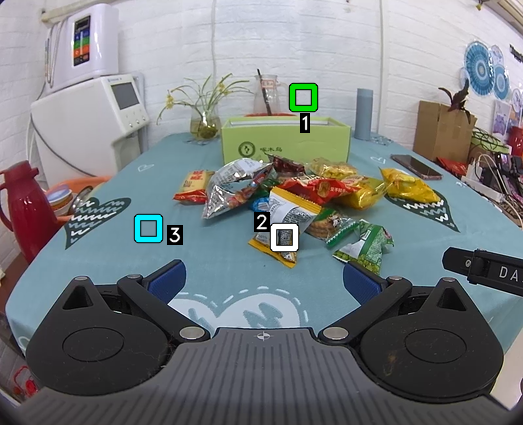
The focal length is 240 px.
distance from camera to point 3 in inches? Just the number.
12.9
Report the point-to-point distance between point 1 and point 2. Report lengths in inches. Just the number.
30.9
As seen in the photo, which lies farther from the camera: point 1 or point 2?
point 1
